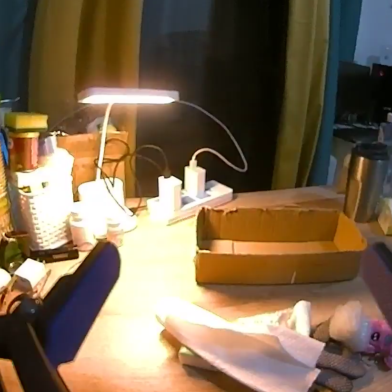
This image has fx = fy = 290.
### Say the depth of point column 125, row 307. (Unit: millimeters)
374 mm.

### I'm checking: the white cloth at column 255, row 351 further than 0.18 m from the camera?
yes

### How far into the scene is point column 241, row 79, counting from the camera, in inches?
About 47.4 in from the camera.

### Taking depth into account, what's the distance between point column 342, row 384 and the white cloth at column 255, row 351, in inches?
About 3.9 in.

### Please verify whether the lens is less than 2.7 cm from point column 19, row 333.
no

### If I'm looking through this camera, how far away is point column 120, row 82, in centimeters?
I'd estimate 60.9 cm.

